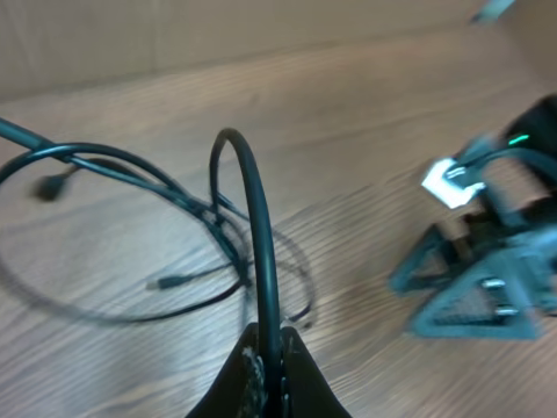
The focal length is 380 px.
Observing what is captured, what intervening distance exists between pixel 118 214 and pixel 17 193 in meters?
0.112

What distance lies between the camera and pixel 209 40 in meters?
0.524

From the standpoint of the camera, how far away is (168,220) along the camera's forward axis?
462 millimetres

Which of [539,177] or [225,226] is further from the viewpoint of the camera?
[225,226]

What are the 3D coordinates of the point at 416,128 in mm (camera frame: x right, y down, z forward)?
(232, -136, 637)

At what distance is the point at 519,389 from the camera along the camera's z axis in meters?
0.513

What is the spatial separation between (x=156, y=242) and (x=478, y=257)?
341 millimetres

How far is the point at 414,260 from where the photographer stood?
367 mm

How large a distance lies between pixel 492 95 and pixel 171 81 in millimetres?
600

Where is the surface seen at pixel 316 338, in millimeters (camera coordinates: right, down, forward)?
(46, 158, 460)

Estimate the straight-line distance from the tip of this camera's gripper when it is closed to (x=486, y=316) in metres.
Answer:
0.236

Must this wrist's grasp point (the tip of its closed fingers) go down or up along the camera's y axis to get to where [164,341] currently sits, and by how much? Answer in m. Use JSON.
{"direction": "down", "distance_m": 0.112}

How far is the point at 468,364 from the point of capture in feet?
1.657

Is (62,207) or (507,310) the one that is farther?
(62,207)

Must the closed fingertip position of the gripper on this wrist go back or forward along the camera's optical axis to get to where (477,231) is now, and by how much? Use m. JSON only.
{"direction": "forward", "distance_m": 0.202}

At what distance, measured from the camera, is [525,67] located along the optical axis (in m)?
0.790

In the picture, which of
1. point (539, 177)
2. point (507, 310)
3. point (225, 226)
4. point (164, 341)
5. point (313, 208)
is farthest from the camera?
point (313, 208)

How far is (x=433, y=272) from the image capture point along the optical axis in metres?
0.374

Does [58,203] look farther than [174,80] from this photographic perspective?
No

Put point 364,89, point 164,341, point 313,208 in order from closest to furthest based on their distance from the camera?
1. point 164,341
2. point 313,208
3. point 364,89

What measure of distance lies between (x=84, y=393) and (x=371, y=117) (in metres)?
0.540

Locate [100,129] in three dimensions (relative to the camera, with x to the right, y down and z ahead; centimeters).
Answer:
(-22.8, -10.2, 47.9)

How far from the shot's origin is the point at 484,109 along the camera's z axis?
704mm

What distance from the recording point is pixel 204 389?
40.5 cm

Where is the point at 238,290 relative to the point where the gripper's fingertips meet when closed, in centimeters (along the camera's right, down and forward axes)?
(-4.7, 6.5, 35.9)

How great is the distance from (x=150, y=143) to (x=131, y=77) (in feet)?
0.350

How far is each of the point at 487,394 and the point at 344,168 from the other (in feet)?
1.185
